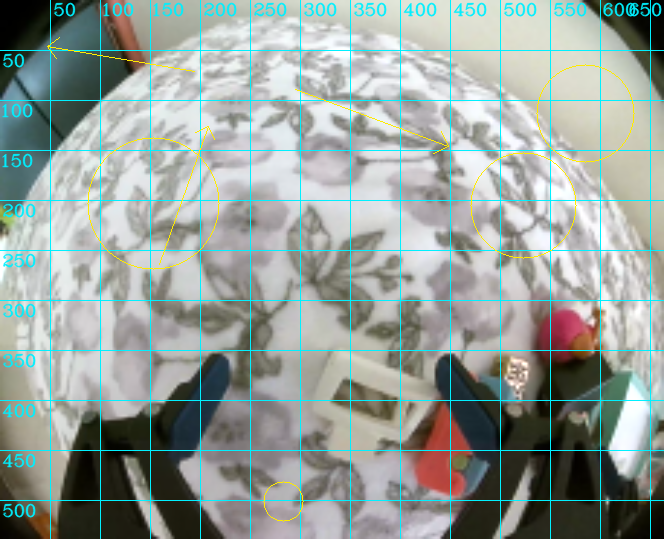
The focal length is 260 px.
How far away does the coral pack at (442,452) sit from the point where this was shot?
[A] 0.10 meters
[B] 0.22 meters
[A]
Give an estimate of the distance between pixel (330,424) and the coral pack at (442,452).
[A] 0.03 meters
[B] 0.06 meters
[B]
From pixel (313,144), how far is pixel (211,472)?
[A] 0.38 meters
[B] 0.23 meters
[B]
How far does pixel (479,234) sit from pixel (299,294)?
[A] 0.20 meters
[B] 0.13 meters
[B]
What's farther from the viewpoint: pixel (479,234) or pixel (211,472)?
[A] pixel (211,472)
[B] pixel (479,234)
[B]
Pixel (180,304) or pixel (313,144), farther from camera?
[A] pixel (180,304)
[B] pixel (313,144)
[B]
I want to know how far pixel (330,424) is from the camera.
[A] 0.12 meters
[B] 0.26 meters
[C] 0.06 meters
[A]
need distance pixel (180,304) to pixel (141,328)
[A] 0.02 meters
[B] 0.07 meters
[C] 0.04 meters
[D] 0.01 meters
[C]
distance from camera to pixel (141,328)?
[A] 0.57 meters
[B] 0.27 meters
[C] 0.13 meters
[C]
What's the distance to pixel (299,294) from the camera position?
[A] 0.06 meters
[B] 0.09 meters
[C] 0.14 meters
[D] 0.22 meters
[C]
